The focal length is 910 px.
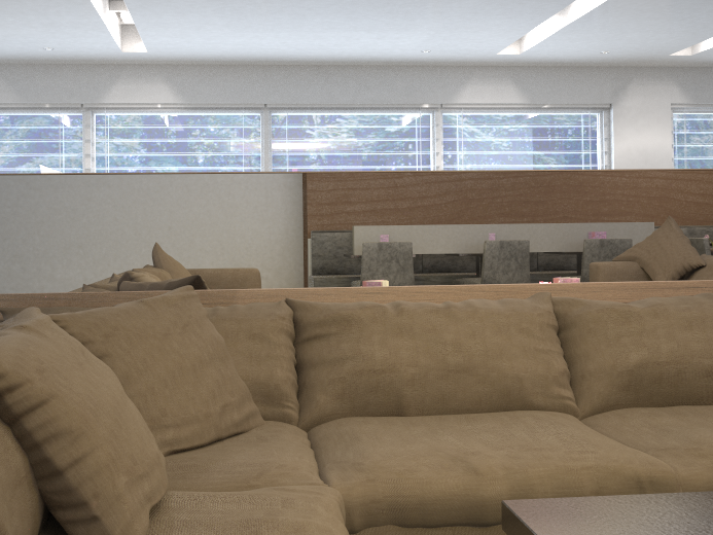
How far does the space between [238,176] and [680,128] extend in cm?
817

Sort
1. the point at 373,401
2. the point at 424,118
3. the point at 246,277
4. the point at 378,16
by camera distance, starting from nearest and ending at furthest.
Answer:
the point at 373,401 → the point at 246,277 → the point at 378,16 → the point at 424,118

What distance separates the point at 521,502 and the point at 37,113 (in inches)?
323

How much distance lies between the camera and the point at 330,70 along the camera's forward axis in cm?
895

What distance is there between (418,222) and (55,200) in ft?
3.26

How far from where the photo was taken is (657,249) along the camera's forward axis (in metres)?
2.65

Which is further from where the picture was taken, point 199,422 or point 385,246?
point 385,246

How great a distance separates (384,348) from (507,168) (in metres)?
7.45

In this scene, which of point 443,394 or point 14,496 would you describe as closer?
point 14,496

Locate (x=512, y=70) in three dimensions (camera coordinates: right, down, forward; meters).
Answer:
(1.59, -2.00, 9.20)

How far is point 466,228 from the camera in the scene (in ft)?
8.42

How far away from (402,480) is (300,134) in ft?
25.0

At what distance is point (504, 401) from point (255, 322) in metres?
0.63

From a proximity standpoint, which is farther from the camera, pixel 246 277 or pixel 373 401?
pixel 246 277

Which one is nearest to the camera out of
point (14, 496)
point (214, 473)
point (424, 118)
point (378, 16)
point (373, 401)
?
point (14, 496)

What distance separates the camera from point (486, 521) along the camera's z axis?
171 cm

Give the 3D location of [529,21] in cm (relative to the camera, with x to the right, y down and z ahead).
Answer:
(138, -197, 721)

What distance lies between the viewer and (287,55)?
8392 millimetres

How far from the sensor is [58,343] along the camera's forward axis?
149 centimetres

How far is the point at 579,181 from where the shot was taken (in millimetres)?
2606

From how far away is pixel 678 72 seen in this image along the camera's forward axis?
944 centimetres

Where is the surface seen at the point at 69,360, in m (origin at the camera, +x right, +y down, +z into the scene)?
(-0.46, 0.15, 1.45)

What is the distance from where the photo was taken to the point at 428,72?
908 centimetres
